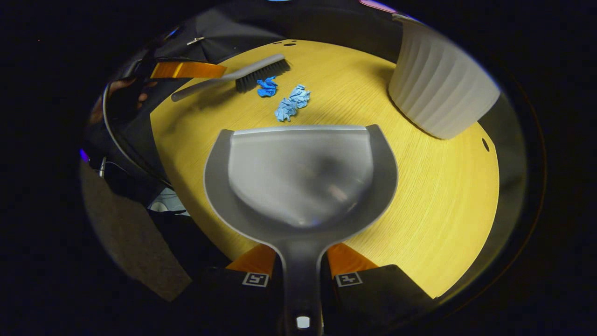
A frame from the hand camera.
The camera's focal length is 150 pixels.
Q: Any idea how far the surface at x=397, y=231 is from the surface at x=336, y=179?
A: about 11.4 centimeters
Q: Depth estimate for the surface at x=397, y=231, please.
A: about 14.6 centimeters
Q: How far is the surface at x=336, y=179 from where the picture was taken?
A: about 16.5 centimeters
Q: I'd like the distance from the camera to the surface at x=382, y=149.
A: about 15.0 centimeters
Q: Can you tell how far the surface at x=270, y=250 is from the camera?
A: about 10.8 centimeters
Q: is the surface at x=233, y=117 further away than 30 centimeters from cam
Write 1 for yes and 0 for no.
A: 0
Q: At what distance from the camera does the surface at x=371, y=256 appear?
A: about 14.0 centimeters
Q: Please report the distance between the lens and the surface at x=294, y=170.
A: about 17.2 centimeters
